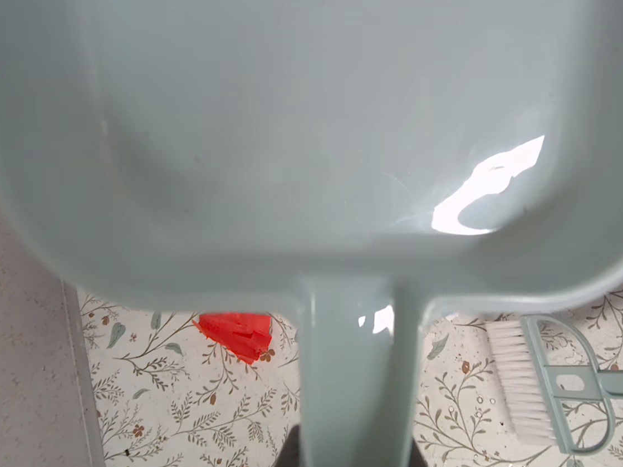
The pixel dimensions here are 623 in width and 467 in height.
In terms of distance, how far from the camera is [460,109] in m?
0.07

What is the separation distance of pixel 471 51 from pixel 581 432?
0.39 meters

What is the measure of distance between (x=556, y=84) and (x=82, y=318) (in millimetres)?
598

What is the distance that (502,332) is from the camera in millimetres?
344

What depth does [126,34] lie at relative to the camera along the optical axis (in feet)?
0.23

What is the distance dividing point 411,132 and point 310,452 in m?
0.06

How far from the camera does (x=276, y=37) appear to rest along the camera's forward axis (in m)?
0.07

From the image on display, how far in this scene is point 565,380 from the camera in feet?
0.97

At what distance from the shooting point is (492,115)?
6.7cm

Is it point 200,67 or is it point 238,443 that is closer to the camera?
point 200,67

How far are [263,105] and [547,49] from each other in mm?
53

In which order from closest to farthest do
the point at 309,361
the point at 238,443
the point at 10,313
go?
the point at 309,361
the point at 238,443
the point at 10,313

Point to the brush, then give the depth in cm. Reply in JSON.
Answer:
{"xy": [519, 374], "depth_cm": 33.2}

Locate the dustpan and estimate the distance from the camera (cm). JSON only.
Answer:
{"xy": [308, 73], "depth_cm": 6.9}

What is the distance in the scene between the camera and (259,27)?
0.223ft

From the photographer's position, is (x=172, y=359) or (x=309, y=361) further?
(x=172, y=359)

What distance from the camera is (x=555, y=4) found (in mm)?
63

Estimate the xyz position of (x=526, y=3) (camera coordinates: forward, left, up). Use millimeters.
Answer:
(63, -39, 39)

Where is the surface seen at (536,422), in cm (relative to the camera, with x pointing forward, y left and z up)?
(33.0, -21.1, -16.6)
